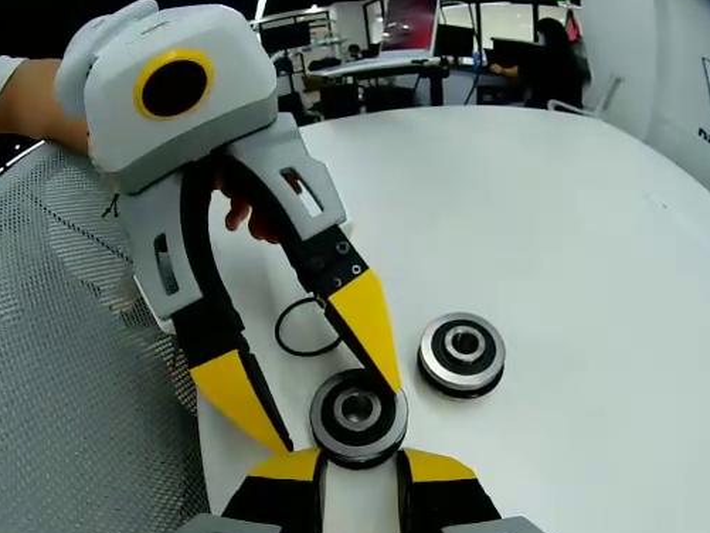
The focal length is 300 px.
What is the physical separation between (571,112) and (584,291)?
1812mm

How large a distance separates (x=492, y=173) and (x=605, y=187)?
7.10 inches

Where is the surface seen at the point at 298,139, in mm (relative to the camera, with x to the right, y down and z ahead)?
(-26, -58, 126)

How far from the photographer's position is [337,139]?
441 mm

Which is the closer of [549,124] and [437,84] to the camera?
[549,124]

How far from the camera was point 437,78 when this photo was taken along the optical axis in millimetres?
661

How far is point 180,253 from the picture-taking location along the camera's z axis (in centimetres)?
10.5

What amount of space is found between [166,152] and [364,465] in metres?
0.151

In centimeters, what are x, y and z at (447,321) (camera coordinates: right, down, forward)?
(4.6, 2.7, 14.4)

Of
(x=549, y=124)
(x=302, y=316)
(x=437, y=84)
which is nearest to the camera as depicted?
(x=302, y=316)

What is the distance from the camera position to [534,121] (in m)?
0.543

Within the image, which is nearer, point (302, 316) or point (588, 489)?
point (588, 489)

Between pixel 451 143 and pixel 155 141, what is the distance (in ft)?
1.291

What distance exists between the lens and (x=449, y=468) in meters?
0.076

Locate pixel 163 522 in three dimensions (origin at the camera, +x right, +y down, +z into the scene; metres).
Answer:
(-0.098, 0.121, 0.083)

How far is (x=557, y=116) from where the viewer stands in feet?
2.044

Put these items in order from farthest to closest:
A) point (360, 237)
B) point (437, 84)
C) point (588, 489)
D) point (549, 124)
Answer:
point (437, 84) > point (549, 124) > point (360, 237) > point (588, 489)

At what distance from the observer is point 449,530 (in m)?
0.044

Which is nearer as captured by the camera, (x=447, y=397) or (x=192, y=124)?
(x=192, y=124)

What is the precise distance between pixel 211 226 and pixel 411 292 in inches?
8.54

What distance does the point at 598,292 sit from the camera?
0.165m

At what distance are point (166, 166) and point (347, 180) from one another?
0.231 m

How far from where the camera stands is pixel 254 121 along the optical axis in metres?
0.112
